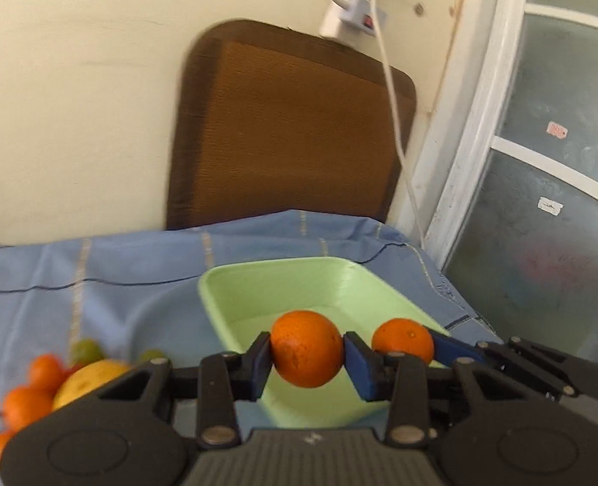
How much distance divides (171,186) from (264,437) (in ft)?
1.20

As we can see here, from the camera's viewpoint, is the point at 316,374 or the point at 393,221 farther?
the point at 393,221

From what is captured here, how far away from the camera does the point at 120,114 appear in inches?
12.16

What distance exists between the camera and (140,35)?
0.898ft

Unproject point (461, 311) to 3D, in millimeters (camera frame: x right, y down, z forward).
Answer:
(224, 91, 392)

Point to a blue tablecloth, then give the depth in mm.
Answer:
(48, 279), 266 mm

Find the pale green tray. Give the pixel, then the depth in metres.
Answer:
(262, 288), 0.296 metres

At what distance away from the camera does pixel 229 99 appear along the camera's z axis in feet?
1.12

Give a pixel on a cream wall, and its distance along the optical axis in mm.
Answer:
(69, 121), 279 mm

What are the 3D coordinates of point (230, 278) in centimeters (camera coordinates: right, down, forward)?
(-6.0, 3.1, 27.4)

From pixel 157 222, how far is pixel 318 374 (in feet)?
1.11

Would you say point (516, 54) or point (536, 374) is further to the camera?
point (516, 54)

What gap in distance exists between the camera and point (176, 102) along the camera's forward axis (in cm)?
33.3

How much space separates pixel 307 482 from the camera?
44 mm

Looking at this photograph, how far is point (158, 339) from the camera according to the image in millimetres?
236

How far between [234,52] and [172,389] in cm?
34.9

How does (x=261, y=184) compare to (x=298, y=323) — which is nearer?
(x=298, y=323)

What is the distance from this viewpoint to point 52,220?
1.045 ft

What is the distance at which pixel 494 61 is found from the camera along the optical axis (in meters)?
0.41

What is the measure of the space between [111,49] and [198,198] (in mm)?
224
